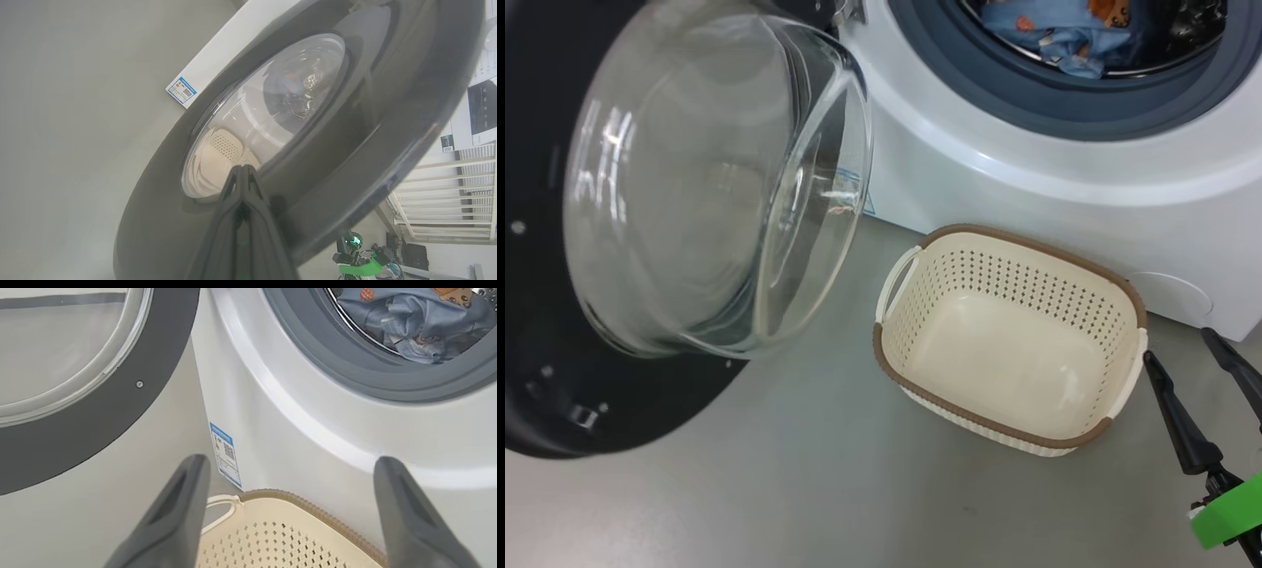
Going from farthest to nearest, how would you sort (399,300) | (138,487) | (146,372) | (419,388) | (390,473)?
(138,487) > (146,372) > (399,300) > (419,388) > (390,473)

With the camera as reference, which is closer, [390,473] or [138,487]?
[390,473]

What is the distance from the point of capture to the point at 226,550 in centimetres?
57.6

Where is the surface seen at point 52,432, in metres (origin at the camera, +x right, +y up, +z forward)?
(-0.211, -0.004, 0.461)

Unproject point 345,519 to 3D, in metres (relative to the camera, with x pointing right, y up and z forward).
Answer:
(0.118, -0.113, 0.508)

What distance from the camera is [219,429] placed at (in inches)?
27.70

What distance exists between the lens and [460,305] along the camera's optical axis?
1.340ft

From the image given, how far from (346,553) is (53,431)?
0.362m

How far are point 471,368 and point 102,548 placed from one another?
0.621 m

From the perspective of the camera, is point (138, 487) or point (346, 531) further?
point (138, 487)

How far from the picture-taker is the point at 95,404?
488 mm

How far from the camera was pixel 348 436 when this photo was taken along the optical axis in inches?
18.67

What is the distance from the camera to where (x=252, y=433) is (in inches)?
24.49

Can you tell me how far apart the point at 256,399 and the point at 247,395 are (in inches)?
0.83

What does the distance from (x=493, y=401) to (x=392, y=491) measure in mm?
286

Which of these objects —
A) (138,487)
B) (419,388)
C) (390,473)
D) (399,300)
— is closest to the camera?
(390,473)

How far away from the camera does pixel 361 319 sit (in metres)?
0.487

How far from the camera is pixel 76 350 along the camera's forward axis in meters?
0.475

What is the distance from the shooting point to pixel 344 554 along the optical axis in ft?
1.649

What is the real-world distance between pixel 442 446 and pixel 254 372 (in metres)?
0.263

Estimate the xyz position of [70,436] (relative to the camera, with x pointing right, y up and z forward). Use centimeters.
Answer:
(-19.8, -0.9, 47.5)

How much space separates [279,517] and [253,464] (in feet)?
0.380
